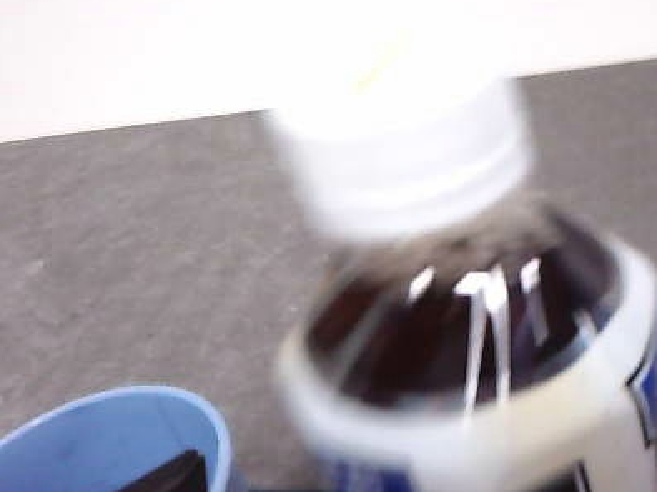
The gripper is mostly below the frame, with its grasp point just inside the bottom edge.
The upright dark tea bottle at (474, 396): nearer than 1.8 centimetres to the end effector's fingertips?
no

